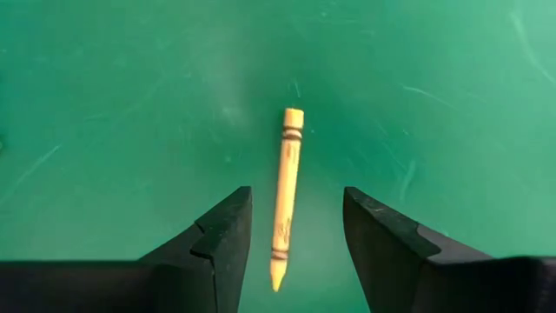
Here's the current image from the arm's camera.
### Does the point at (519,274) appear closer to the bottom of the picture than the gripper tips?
yes

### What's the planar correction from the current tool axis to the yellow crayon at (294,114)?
0.2 cm to the left, 2.8 cm up

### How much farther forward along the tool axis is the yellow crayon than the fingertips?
approx. 3.0 cm

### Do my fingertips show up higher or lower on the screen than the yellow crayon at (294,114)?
lower

